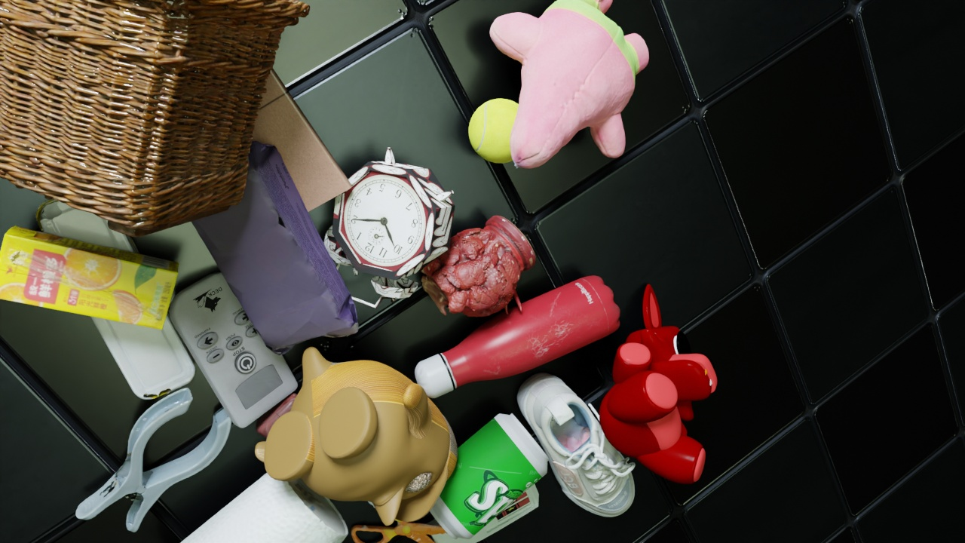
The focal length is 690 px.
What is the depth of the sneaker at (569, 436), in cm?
85.0
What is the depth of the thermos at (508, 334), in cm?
78.1
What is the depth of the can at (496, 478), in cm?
80.5
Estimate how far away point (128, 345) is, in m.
0.63
